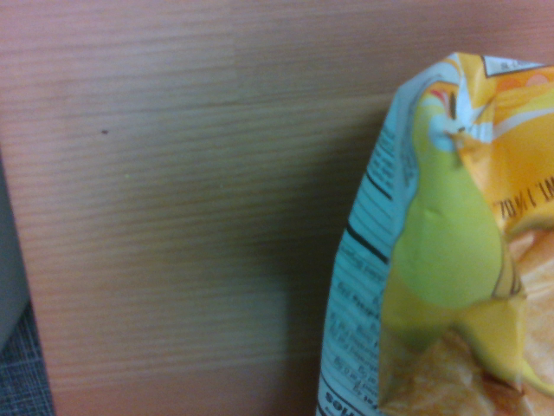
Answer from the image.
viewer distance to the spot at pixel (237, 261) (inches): 6.4
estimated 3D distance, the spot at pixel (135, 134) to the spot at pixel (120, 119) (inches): 0.2
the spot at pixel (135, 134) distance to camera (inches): 5.9
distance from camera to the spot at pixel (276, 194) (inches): 6.2
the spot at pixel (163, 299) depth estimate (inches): 6.4
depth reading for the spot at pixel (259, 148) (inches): 6.1
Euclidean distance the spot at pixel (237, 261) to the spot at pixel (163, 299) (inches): 1.0
